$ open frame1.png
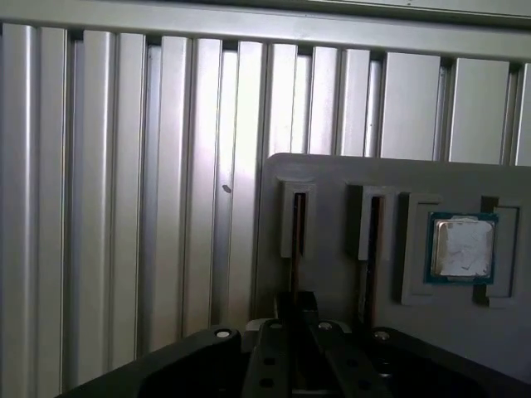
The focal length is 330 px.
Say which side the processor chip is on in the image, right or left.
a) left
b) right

b

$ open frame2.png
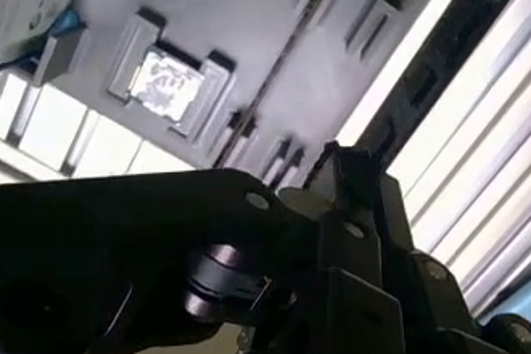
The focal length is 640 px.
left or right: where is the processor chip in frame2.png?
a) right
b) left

b

